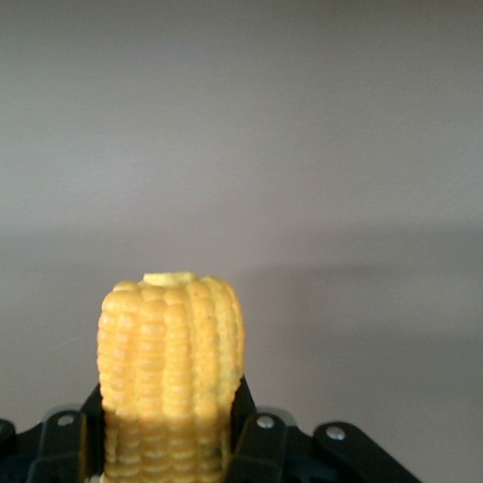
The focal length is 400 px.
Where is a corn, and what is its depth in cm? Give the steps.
Pixel: (171, 333)
Opposite edges: (100, 380), (239, 380)
Size in the image = 239 - 100 = 139 px
Actual size: about 4.2 cm
Depth = focal length * actual size / size in the image = 400 * 4.2 / 139 = 12.1 cm
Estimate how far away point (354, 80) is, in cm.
23.9
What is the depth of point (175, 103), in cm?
26.5
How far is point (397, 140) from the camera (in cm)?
23.8
